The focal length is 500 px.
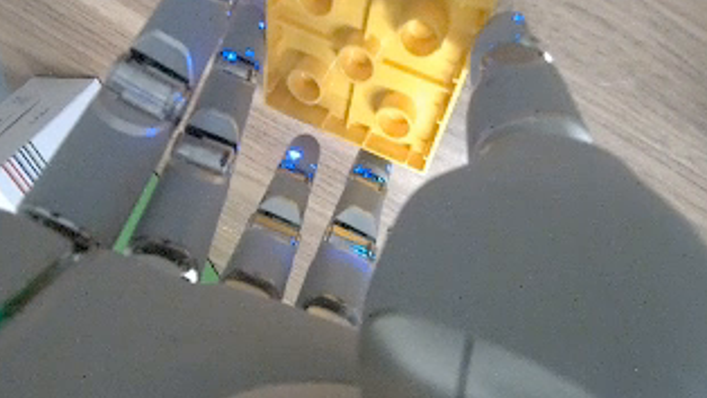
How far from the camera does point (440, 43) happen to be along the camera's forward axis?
0.135 m

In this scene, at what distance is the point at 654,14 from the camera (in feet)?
0.469

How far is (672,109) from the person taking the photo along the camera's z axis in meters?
0.160

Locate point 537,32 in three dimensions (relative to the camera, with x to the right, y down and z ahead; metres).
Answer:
(0.058, -0.049, 0.159)

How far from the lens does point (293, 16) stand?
0.143 meters

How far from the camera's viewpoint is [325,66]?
15.0 centimetres

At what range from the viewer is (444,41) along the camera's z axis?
13.4cm

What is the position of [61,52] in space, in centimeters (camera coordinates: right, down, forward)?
(-15.8, -7.4, 26.0)

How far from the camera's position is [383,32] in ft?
0.452

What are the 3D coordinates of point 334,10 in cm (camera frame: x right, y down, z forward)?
(-0.6, -4.9, 13.6)

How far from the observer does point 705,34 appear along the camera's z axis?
0.142 m

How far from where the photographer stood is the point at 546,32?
158 millimetres
